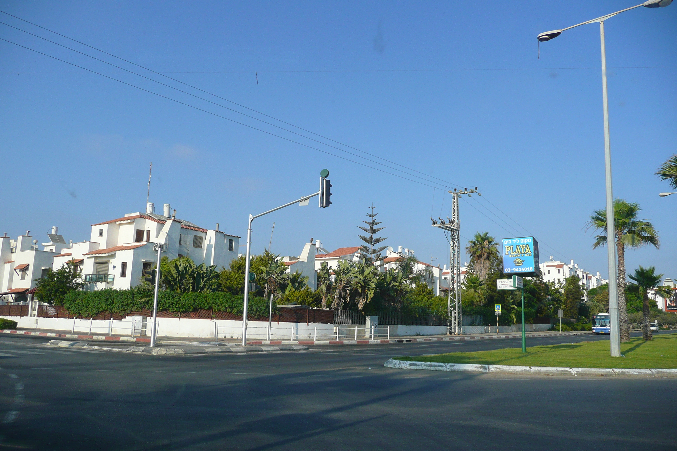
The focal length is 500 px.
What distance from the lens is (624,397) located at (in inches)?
358

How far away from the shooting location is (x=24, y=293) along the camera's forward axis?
185 ft

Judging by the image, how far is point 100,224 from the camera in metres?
50.8

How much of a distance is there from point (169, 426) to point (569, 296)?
80.8 m

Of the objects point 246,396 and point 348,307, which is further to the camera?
point 348,307

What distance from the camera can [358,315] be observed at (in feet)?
120

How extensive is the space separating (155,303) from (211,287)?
12.5m

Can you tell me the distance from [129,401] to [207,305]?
84.2 feet

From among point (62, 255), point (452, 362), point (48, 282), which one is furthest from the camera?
point (62, 255)

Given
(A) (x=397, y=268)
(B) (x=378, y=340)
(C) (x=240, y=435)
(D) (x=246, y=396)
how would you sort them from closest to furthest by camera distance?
1. (C) (x=240, y=435)
2. (D) (x=246, y=396)
3. (B) (x=378, y=340)
4. (A) (x=397, y=268)

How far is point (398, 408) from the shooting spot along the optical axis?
8.00m

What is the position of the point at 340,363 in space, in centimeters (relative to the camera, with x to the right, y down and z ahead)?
(6, 443, 1606)

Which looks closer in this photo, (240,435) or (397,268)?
(240,435)

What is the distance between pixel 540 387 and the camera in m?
10.6

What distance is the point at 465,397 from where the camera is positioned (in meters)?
9.24

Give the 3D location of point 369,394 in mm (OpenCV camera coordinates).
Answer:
(587, 3194, 9477)

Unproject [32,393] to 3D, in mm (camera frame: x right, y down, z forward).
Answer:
(-5215, 2865, 8531)

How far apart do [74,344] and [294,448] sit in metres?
20.9

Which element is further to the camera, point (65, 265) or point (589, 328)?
point (589, 328)

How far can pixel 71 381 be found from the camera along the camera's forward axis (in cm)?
1022

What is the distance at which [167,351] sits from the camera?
20031 millimetres

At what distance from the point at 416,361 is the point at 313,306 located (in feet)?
78.5

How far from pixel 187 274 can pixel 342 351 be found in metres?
16.7
